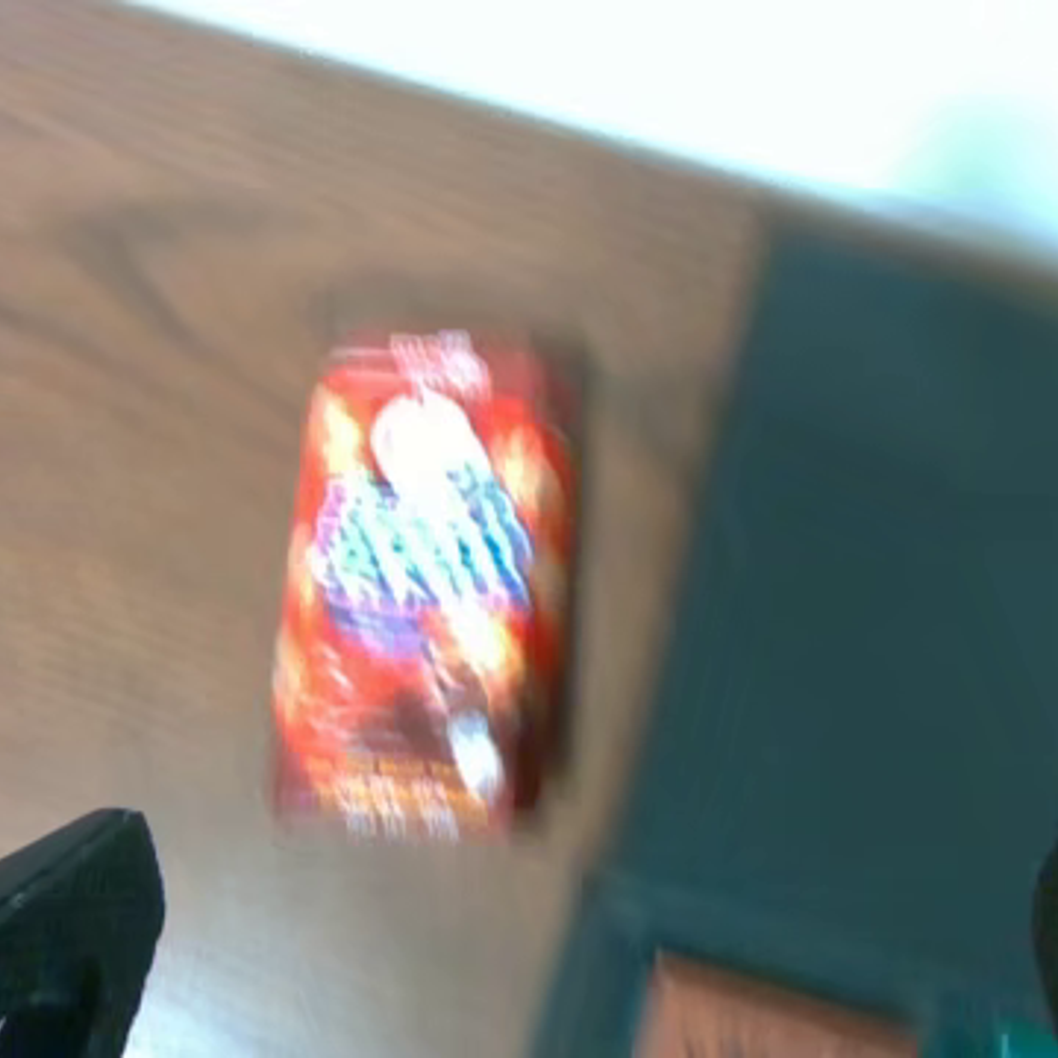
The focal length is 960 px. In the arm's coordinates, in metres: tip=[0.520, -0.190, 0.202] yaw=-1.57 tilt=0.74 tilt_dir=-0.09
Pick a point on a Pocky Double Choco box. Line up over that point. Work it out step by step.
Pocky Double Choco box: pixel (421, 645)
Where the gripper would land: (531, 823)
Gap right in the picture ≈ -0.032 m
Gap up in the picture ≈ 0.049 m
Picture right, in the arm's axes = (cos(yaw), sin(yaw)) = (cos(-1.57), sin(-1.57)) = (0.001, -1.000)
Picture up, in the arm's axes = (-sin(yaw), cos(yaw)) = (1.000, 0.001)
Move = gap right * picture right + gap up * picture up = -0.032 * (0.001, -1.000) + 0.049 * (1.000, 0.001) = (0.049, 0.032) m
Goal = tip + move = (0.520, -0.190) + (0.049, 0.032) = (0.569, -0.158) m
Length of the move = sqrt(0.049^2 + 0.032^2) = 0.059 m
Lined up before moving (within 0.02 m)? 0.059 >= 0.02, so no
